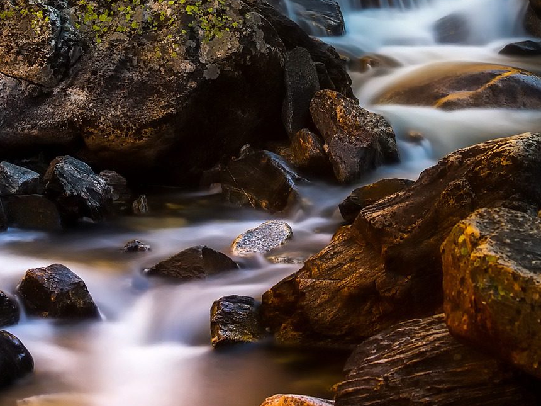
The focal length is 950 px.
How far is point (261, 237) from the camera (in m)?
5.72
